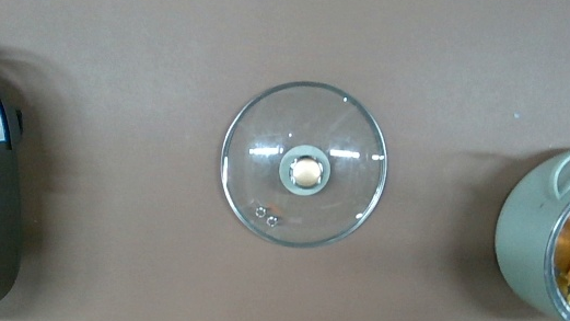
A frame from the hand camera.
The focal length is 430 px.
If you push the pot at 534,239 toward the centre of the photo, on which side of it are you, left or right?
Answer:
Right
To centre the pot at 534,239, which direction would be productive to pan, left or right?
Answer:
Right
